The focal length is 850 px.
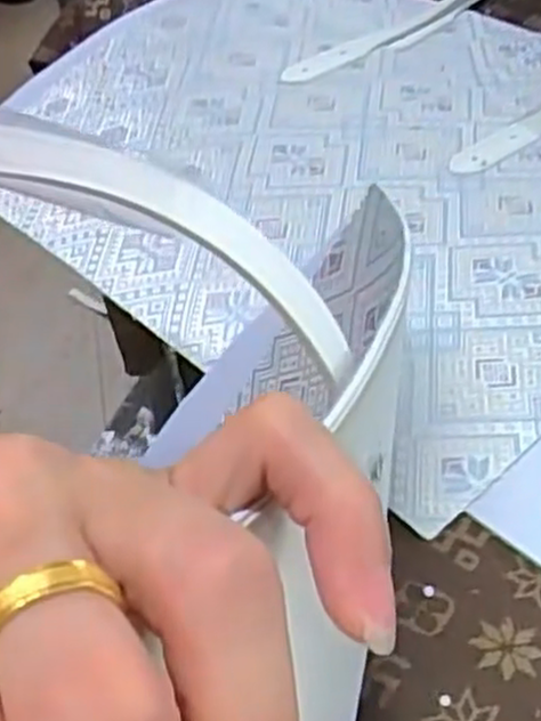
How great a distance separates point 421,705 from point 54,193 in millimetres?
191

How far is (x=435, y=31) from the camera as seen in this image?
0.596 meters

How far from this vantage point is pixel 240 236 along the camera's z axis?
0.654 feet

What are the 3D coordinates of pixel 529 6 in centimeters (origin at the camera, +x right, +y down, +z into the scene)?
(18.6, -25.4, 62.8)

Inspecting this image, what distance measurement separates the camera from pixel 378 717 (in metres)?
0.268

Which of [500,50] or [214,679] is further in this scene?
[500,50]

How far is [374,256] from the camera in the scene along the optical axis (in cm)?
30.8

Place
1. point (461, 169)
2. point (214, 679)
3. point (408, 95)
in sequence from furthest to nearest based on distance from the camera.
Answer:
point (408, 95), point (461, 169), point (214, 679)

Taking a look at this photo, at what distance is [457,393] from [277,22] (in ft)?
1.166

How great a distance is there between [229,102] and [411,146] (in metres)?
0.115

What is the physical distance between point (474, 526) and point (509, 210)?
7.57 inches

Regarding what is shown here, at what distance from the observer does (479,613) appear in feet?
0.954

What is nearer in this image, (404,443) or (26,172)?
(26,172)

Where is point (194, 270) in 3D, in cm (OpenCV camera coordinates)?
(-3.7, -4.3, 42.3)

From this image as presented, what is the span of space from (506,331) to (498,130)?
0.171 meters

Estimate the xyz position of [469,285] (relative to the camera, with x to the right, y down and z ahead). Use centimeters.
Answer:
(9.3, -3.4, 40.1)

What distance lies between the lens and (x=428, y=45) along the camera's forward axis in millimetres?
582

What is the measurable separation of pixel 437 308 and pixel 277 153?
15.3 cm

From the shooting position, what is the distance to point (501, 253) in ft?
1.353

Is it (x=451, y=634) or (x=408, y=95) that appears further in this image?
(x=408, y=95)

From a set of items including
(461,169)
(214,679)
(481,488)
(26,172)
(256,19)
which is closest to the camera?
(214,679)

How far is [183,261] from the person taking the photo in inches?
16.88

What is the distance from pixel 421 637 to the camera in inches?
11.24
